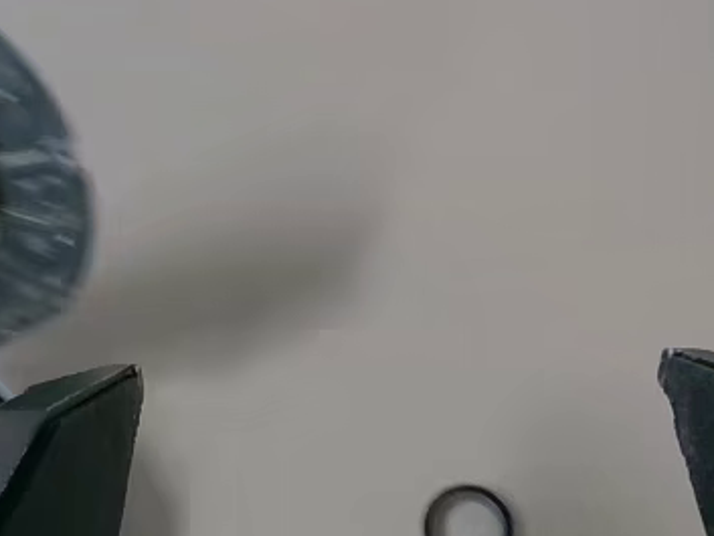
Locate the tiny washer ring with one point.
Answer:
[468,528]

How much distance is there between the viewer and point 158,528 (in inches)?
7.17

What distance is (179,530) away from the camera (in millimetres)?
181

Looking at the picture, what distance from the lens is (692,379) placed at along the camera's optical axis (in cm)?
10.0

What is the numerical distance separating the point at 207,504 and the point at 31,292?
0.064m

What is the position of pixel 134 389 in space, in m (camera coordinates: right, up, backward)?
(-0.029, -0.016, -0.102)

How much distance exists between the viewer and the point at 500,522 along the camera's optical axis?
0.575 feet

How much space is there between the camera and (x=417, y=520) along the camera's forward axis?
0.179m

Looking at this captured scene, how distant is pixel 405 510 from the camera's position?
0.181 m

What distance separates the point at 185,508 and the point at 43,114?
9.5cm

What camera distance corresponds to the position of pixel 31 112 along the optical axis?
0.499 feet

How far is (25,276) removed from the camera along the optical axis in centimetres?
17.3

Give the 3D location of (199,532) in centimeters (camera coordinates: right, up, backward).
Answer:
(-3.6, -6.2, -18.1)
